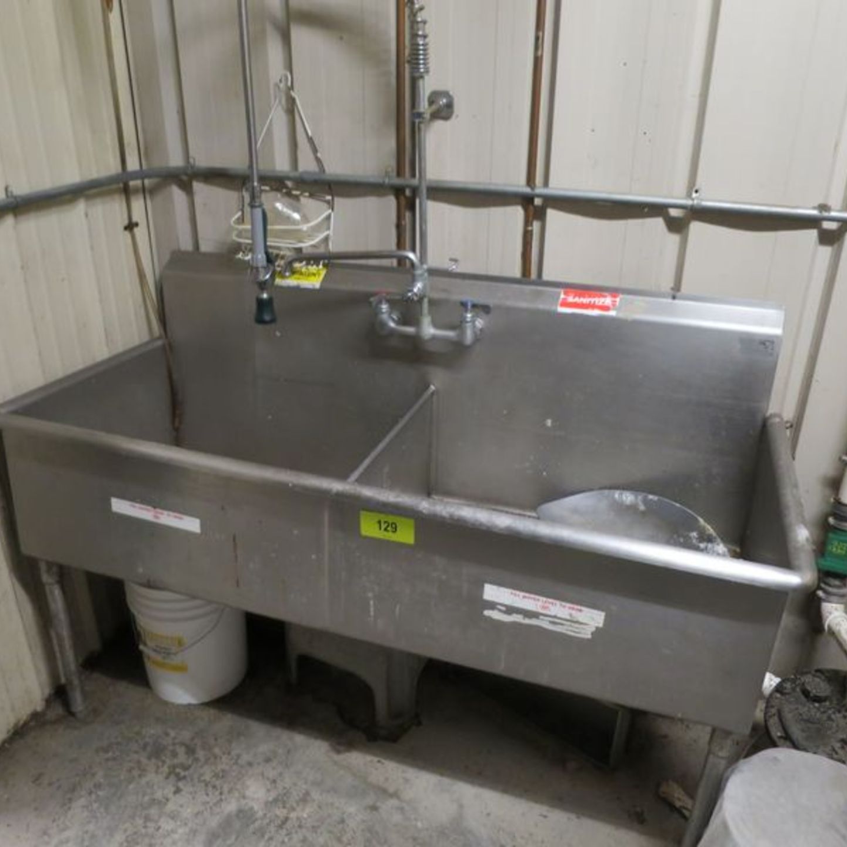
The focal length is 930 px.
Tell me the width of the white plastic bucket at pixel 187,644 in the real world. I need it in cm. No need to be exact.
~27 centimetres.

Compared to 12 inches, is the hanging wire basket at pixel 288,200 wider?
No.

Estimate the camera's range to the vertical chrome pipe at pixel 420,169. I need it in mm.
~1956 millimetres.

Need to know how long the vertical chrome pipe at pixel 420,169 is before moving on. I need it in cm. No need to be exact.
~39 centimetres.

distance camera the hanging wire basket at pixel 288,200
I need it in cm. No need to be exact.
~222 centimetres.

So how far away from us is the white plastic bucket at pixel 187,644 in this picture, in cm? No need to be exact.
~222 centimetres.

